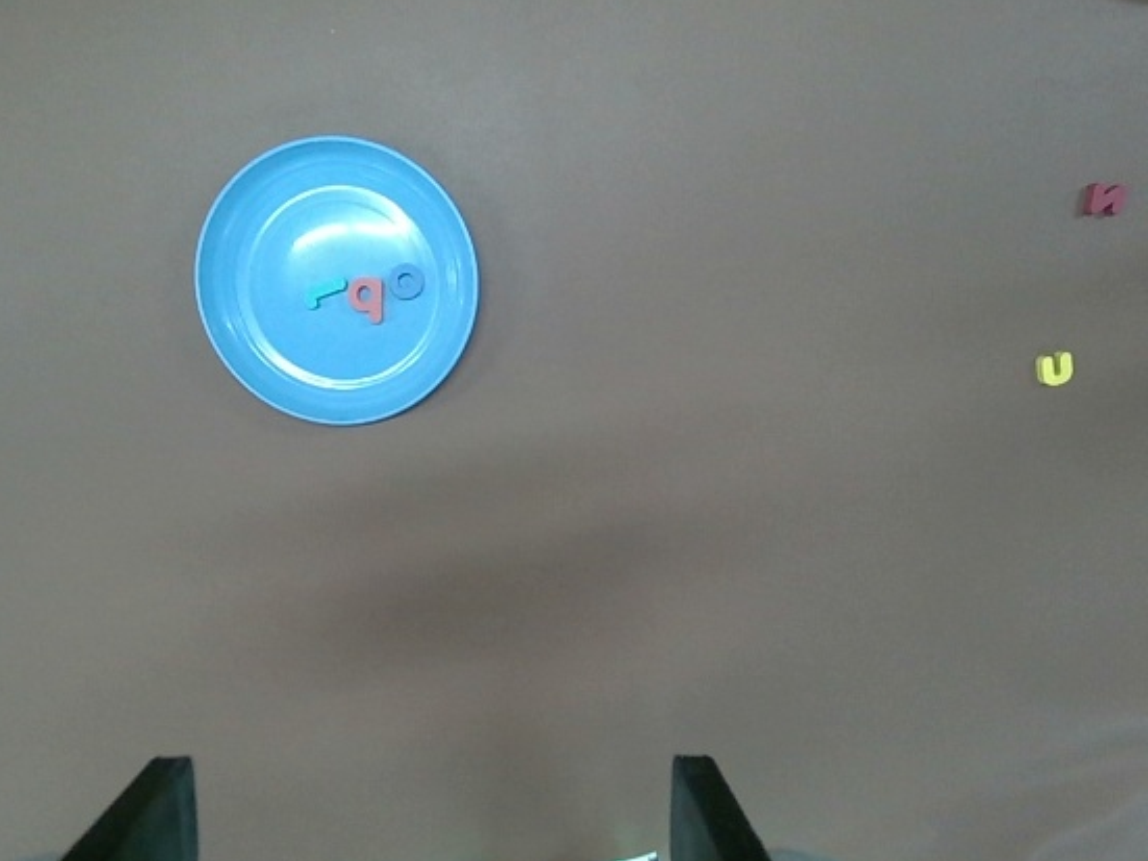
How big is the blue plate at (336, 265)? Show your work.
Actual size ≈ 19.9 cm
Edges: (337, 138), (337, 424)
Size in pixels = 424 - 138 = 286 px
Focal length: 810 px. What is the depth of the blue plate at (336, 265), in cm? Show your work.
Depth = focal length × actual size / size in pixels = 810 × 19.9 / 286 = 56.4 cm
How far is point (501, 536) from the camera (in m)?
0.64
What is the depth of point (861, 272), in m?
0.60
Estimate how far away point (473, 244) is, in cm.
58.7
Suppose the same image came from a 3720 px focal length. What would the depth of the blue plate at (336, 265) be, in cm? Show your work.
Depth = focal length × actual size / size in pixels = 3720 × 19.9 / 286 = 258.8 cm
